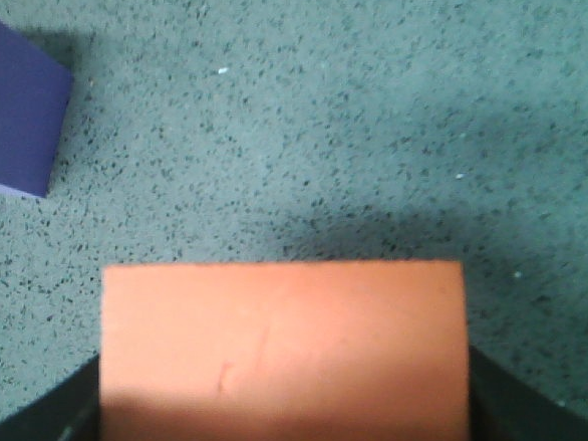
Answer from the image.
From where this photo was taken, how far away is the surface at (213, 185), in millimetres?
Approx. 202 mm
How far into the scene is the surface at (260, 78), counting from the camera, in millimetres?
Approx. 208 mm
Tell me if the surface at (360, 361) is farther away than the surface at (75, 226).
No
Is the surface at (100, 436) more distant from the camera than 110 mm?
No
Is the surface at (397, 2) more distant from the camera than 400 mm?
No
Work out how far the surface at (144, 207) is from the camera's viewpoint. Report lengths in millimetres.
Approx. 205 mm
